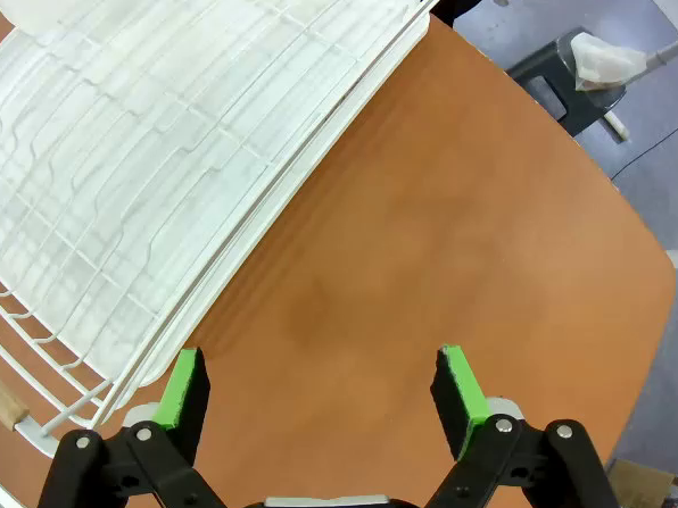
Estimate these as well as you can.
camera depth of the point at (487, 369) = 31.4 centimetres
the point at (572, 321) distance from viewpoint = 33.6 centimetres
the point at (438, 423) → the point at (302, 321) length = 13.6 centimetres
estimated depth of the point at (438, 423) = 30.0 centimetres
